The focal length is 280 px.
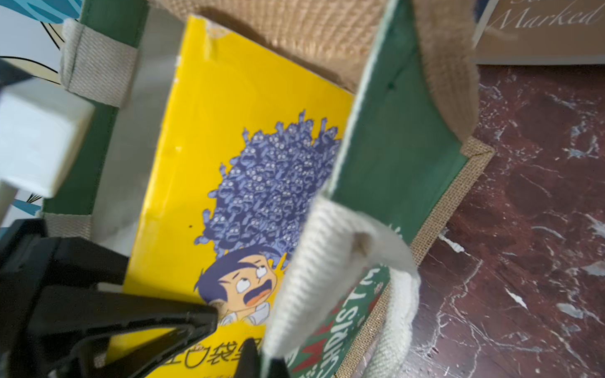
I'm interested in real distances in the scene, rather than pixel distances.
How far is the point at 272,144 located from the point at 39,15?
16.43 inches

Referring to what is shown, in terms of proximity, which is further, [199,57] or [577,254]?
[577,254]

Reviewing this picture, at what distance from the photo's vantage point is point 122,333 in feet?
0.363

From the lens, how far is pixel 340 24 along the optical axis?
0.258 feet

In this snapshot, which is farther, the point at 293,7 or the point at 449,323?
the point at 449,323

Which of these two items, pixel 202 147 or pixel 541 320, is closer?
pixel 202 147

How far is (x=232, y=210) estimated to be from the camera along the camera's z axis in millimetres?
122

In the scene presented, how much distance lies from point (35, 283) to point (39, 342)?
0.023 metres

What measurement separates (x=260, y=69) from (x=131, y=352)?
0.452ft

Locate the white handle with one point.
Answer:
[402, 313]

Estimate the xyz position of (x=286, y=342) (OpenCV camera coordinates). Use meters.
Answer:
(-0.005, 0.038, 0.074)

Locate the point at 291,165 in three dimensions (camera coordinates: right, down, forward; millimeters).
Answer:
(-6, -10, 128)

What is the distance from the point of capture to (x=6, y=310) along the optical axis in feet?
0.276

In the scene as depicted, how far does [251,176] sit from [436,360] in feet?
0.804

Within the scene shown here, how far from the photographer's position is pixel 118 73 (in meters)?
0.176

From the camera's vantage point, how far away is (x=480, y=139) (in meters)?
0.261

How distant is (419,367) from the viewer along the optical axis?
26.8cm

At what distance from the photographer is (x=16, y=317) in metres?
0.083
